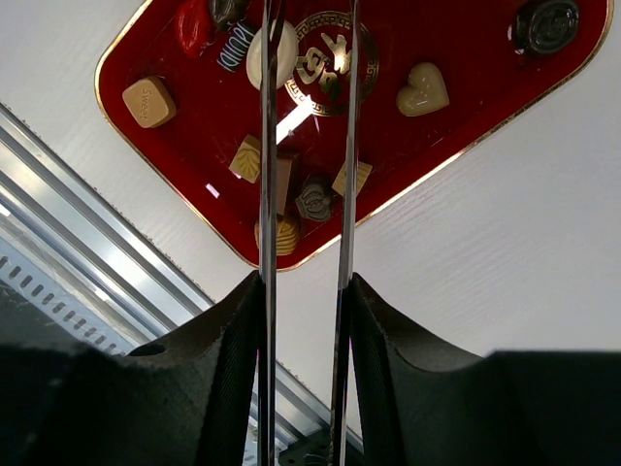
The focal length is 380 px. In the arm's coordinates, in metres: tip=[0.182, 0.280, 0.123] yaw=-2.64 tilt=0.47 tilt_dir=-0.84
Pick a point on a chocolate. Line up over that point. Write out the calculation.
Chocolate: at (313, 203)
Where the gripper would land: (324, 202)
Error right in the image ≈ -0.006 m
Error up in the image ≈ -0.001 m
Image right, in the arm's axes = (cos(yaw), sin(yaw)) = (cos(-2.64), sin(-2.64)) = (-0.877, -0.481)
Image up, in the arm's axes = (-sin(yaw), cos(yaw)) = (0.481, -0.877)
Move = error right * image right + error up * image up = -0.006 * (-0.877, -0.481) + (-0.001) * (0.481, -0.877) = (0.005, 0.004) m
Target = tip + move = (0.182, 0.280) + (0.005, 0.004) = (0.187, 0.284) m
Length of the move = sqrt(0.005^2 + 0.004^2) = 0.006 m
Lined up to begin with (within 0.02 m)? 0.006 < 0.02, so yes
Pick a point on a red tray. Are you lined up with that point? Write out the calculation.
Red tray: at (492, 82)
Where the gripper would land: (324, 202)
Error right in the image ≈ 0.089 m
Error up in the image ≈ 0.070 m
Image right, in the arm's axes = (cos(yaw), sin(yaw)) = (cos(-2.64), sin(-2.64)) = (-0.877, -0.481)
Image up, in the arm's axes = (-sin(yaw), cos(yaw)) = (0.481, -0.877)
Move = error right * image right + error up * image up = 0.089 * (-0.877, -0.481) + 0.070 * (0.481, -0.877) = (-0.044, -0.104) m
Target = tip + move = (0.182, 0.280) + (-0.044, -0.104) = (0.138, 0.176) m
Length of the move = sqrt((-0.044)^2 + (-0.104)^2) = 0.113 m
Lined up (within 0.02 m)? 0.113 >= 0.02, so no
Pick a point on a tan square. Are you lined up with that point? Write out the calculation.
Tan square: at (147, 99)
Where the gripper would land: (324, 202)
Error right in the image ≈ -0.105 m
Error up in the image ≈ 0.058 m
Image right, in the arm's axes = (cos(yaw), sin(yaw)) = (cos(-2.64), sin(-2.64)) = (-0.877, -0.481)
Image up, in the arm's axes = (-sin(yaw), cos(yaw)) = (0.481, -0.877)
Move = error right * image right + error up * image up = -0.105 * (-0.877, -0.481) + 0.058 * (0.481, -0.877) = (0.120, 0.000) m
Target = tip + move = (0.182, 0.280) + (0.120, 0.000) = (0.302, 0.280) m
Length of the move = sqrt(0.120^2 + 0.000^2) = 0.120 m
Lined up (within 0.02 m)? 0.120 >= 0.02, so no
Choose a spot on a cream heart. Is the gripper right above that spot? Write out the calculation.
Cream heart: at (423, 96)
Where the gripper would land: (324, 202)
Error right in the image ≈ 0.052 m
Error up in the image ≈ 0.062 m
Image right, in the arm's axes = (cos(yaw), sin(yaw)) = (cos(-2.64), sin(-2.64)) = (-0.877, -0.481)
Image up, in the arm's axes = (-sin(yaw), cos(yaw)) = (0.481, -0.877)
Move = error right * image right + error up * image up = 0.052 * (-0.877, -0.481) + 0.062 * (0.481, -0.877) = (-0.016, -0.079) m
Target = tip + move = (0.182, 0.280) + (-0.016, -0.079) = (0.166, 0.201) m
Length of the move = sqrt((-0.016)^2 + (-0.079)^2) = 0.081 m
Lined up (within 0.02 m)? 0.081 >= 0.02, so no
